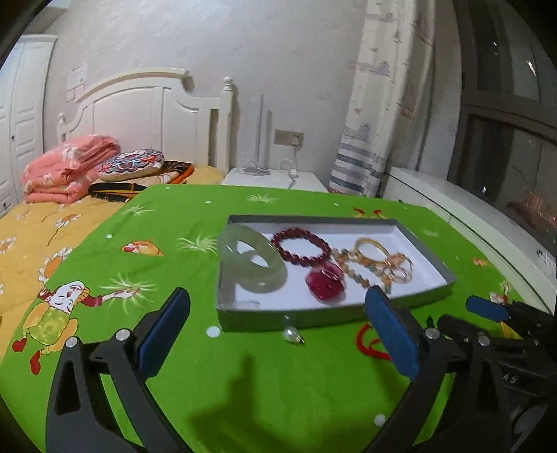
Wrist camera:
closer one (pixel <303, 348>, pixel <322, 240>): Pixel <303, 348>
range offset pixel <236, 60> behind pixel <112, 253>: 73.0 cm
depth margin pixel <321, 75> over pixel <336, 303>: 82.2 cm
depth reading for pixel <423, 91>: 61.4 cm
real distance pixel <423, 91> to pixel <303, 348>: 101.8 cm
d(pixel <336, 303>, pixel <236, 60>): 134.4 cm
pixel <112, 253>–pixel <321, 75> distance: 134.2 cm
